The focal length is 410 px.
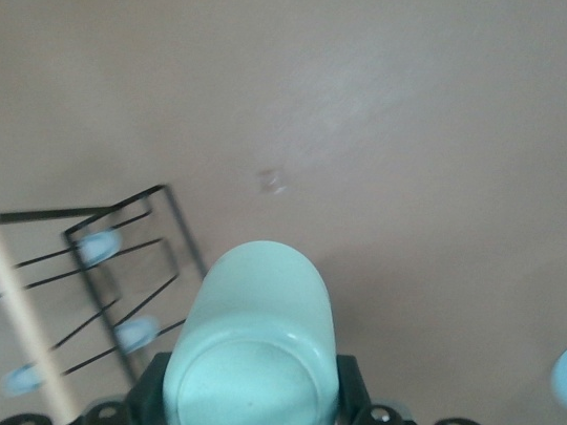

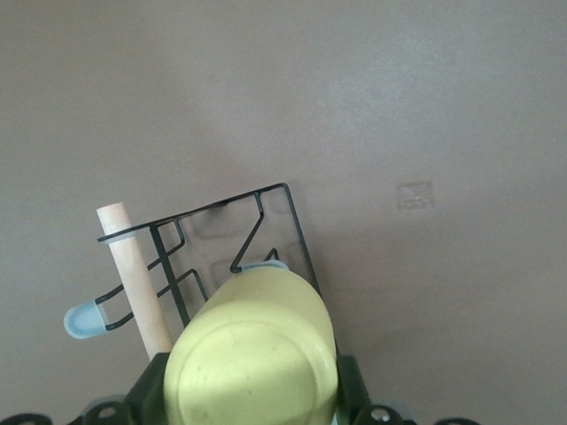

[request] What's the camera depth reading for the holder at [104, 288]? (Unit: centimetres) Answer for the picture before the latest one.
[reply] 44.9 cm.
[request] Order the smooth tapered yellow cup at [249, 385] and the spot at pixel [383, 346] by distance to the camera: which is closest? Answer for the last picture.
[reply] The smooth tapered yellow cup at [249, 385].
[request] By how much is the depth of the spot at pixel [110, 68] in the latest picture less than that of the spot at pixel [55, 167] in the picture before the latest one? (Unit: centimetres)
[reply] 8.0 cm.
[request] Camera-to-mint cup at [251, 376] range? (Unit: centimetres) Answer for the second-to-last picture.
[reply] 12.0 cm.
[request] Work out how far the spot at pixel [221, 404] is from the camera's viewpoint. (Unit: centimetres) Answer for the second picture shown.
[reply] 12.3 cm.
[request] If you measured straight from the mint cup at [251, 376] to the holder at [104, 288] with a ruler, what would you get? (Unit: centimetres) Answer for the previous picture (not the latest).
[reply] 38.2 cm.
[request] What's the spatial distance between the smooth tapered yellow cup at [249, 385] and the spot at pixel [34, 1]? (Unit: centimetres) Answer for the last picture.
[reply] 41.0 cm.
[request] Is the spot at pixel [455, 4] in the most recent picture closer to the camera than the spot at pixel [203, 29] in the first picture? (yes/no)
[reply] Yes.
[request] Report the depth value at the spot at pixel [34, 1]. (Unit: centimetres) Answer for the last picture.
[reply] 37.2 cm.
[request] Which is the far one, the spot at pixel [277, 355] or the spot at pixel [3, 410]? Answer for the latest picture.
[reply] The spot at pixel [3, 410].
